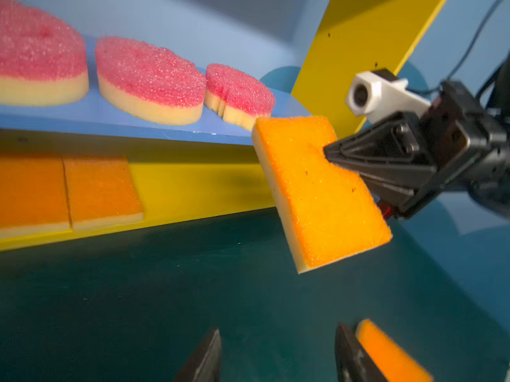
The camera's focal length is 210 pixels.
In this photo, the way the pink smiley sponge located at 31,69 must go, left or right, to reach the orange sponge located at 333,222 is right.
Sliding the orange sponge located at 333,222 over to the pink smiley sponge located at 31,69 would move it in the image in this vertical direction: up.
